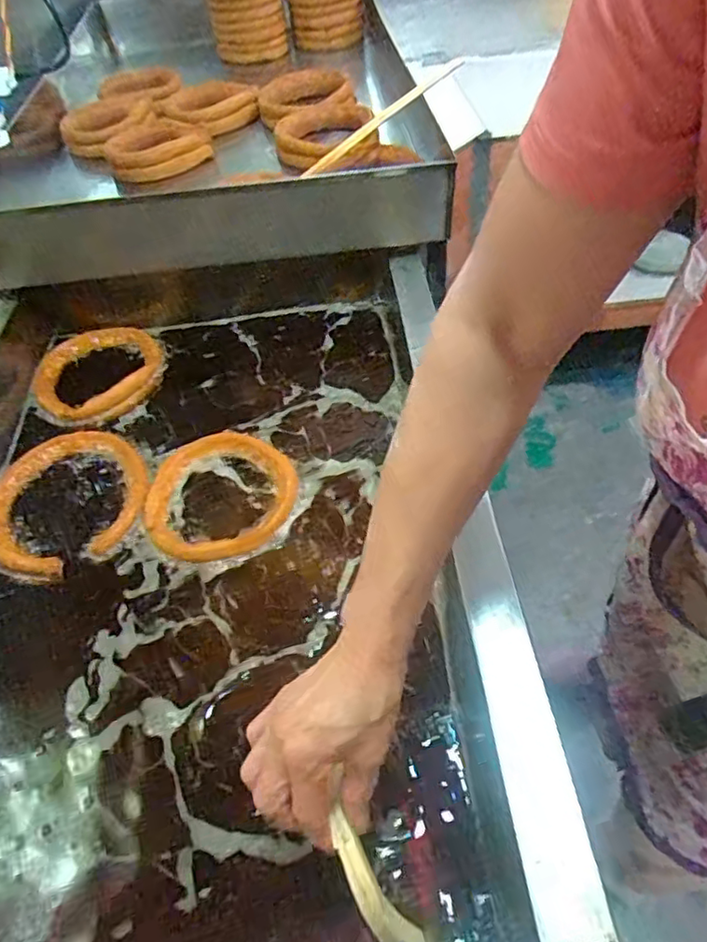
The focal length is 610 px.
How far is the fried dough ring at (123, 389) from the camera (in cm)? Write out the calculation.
Opposite edges: (34, 400), (165, 350)
True size: about 18.5 cm
Size in pixels = sqrt((165 - 34)^2 + (400 - 350)^2) = 140 px
Depth = focal length * true size / size in pixels = 610 * 18.5 / 140 = 80.6 cm
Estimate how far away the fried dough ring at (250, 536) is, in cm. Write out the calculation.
Opposite edges: (146, 496), (297, 496)
True size: about 16.2 cm
Size in pixels = 297 - 146 = 151 px
Depth = focal length * true size / size in pixels = 610 * 16.2 / 151 = 65.4 cm
